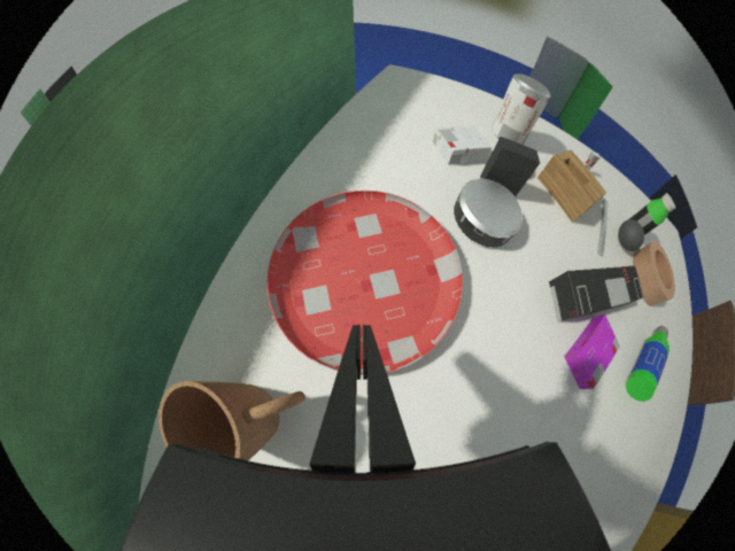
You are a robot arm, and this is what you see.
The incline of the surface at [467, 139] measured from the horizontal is 0 degrees.
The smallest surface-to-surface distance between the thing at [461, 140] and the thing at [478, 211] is 5.5 cm.
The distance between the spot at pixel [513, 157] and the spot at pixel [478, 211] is 8.8 cm.
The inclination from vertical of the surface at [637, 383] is 0 degrees.
